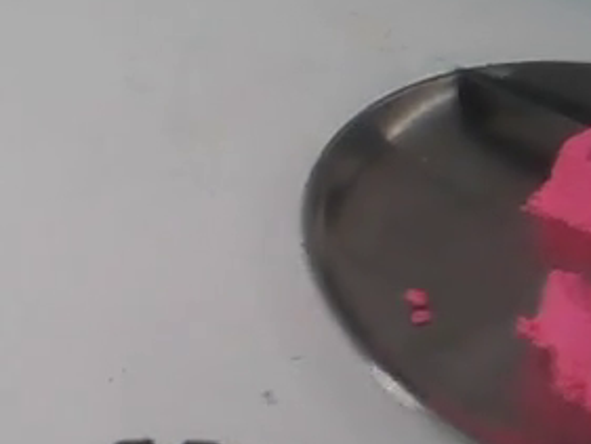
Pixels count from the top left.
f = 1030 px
**Question:** Give the depth of pixel (571, 257) relative to the camera.
a. 26.2 centimetres
b. 43.9 centimetres
**Answer:** b

**Question:** Give the depth of pixel (116, 17) relative to the camera.
a. 120.2 centimetres
b. 57.5 centimetres
**Answer:** b

**Question:** Give the depth of pixel (531, 57) relative to the camera.
a. 10.7 centimetres
b. 18.6 centimetres
c. 32.5 centimetres
d. 56.8 centimetres
**Answer:** d

**Question:** At what distance from the camera does pixel (392, 337) appear?
a. 18.4 centimetres
b. 8.5 centimetres
c. 39.8 centimetres
d. 86.2 centimetres
**Answer:** c

